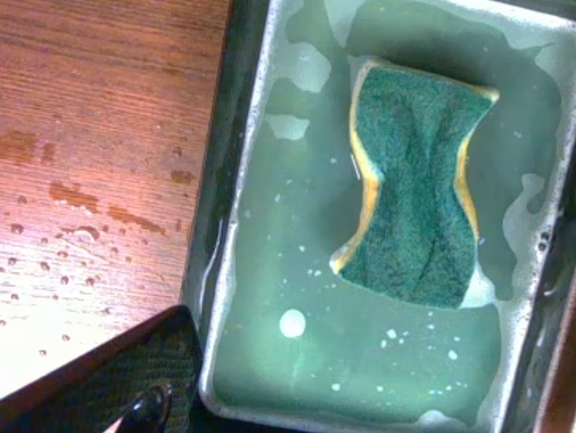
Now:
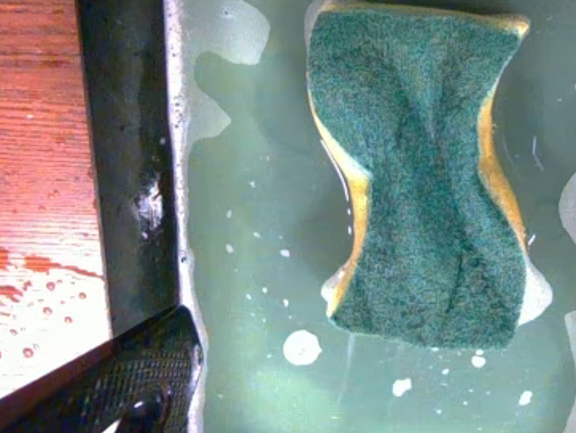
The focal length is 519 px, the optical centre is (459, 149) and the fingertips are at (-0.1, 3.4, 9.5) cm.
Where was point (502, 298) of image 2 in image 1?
[457, 274]
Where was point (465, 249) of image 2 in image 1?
[438, 237]
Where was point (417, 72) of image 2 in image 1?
[425, 113]
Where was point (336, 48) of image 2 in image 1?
[378, 91]
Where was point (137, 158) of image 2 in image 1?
[226, 144]
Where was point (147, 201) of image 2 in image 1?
[224, 175]
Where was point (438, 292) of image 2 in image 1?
[416, 262]
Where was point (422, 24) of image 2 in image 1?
[434, 85]
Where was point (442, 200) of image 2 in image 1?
[427, 200]
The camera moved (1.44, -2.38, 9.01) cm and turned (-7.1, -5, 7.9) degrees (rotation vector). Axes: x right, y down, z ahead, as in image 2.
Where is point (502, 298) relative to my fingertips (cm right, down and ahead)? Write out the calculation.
Match in image 1: (457, 274)
Lens distortion: small
Corrected for the turn = (457, 274) rotated by (7.1, 5, -7.9) degrees = (514, 204)
Parallax in y = 204 - 298 = -94 px
Pixels from centre = 204 - 149 = 55 px
Depth = (focal length · move down - pixels from centre · move ahead) / parallax = (519 · (-2.38) - 55 · 9.01) / (-94) = (-1235.22 - 495.55) / (-94) = -1730.77 / (-94) = 18.4 cm
Right of the camera = (x - centre x) · depth / focal length = (502 - 459) · 18.4 / 519 = 1.5 cm
Down from the camera = (y - centre y) · depth / focal length = (298 - 149) · 18.4 / 519 = 5.3 cm
From the fingertips = (right, down, depth) - fingertips = (1.5, 5.3, 18.4) - (-0.1, 3.4, 9.5) = (1.6, 1.9, 8.9) cm
Would the fingertips close on that exact spot? no
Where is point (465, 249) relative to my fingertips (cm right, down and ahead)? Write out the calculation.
Match in image 1: (438, 237)
Lens distortion: small
Corrected for the turn = (438, 237) rotated by (7.1, 5, -7.9) degrees = (491, 171)
Parallax in y = 171 - 249 = -78 px
Pixels from centre = 171 - 149 = 22 px
Depth = (focal length · move down - pixels from centre · move ahead) / parallax = (519 · (-2.38) - 22 · 9.01) / (-78) = (-1235.22 - 198.22) / (-78) = -1433.44 / (-78) = 18.4 cm
Right of the camera = (x - centre x) · depth / focal length = (465 - 459) · 18.4 / 519 = 0.2 cm
Down from the camera = (y - centre y) · depth / focal length = (249 - 149) · 18.4 / 519 = 3.5 cm
From the fingertips = (right, down, depth) - fingertips = (0.2, 3.5, 18.4) - (-0.1, 3.4, 9.5) = (0.3, 0.1, 8.9) cm
Would the fingertips close on that exact spot? no
